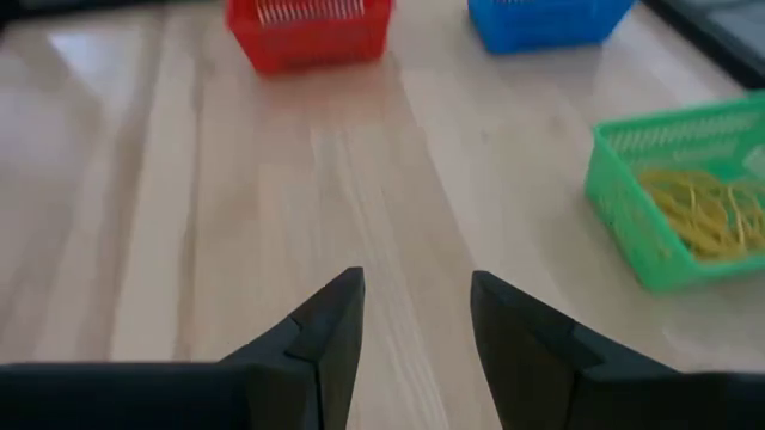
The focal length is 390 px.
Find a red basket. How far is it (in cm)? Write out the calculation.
Location: (295, 34)
Edges: (236, 37), (385, 37)
Size in pixels = 385 − 236 = 149 px
Physical size ≈ 13.3 cm
Depth = focal length × physical size ÷ size in pixels = 390 × 13.3 ÷ 149 = 34.8 cm
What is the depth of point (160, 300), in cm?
25.3
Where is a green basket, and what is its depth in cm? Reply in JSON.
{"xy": [708, 137], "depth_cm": 27.7}
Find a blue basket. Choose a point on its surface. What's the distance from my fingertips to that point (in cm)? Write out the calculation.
Where the fingertips would meet: at (421, 283), depth ≈ 10.9 cm
Blue basket: at (521, 25), depth ≈ 36.4 cm
Ahead = object depth − fingertip depth = 36.4 − 10.9 = 25.5 cm
Right of the fingertips ≈ 12.0 cm
Down from the fingertips ≈ -20.0 cm
Straight-line distance = √(ahead² + right² + down²) = √(25.5² + 12.0² + (-20.0)²) = 34.6 cm
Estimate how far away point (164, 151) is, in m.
0.33
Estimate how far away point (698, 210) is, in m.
0.27
